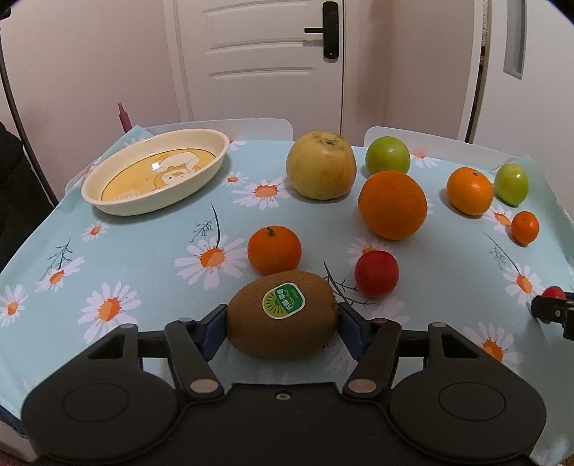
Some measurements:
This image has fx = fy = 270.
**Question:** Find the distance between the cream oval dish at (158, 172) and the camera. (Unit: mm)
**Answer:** 321 millimetres

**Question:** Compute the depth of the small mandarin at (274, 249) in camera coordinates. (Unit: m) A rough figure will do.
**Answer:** 0.18 metres

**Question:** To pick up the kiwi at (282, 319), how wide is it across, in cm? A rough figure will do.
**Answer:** 6 centimetres

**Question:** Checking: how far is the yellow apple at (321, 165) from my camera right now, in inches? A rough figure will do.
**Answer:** 9 inches

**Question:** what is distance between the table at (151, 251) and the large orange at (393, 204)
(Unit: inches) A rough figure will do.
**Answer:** 8 inches

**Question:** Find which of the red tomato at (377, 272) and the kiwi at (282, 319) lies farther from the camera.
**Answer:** The red tomato

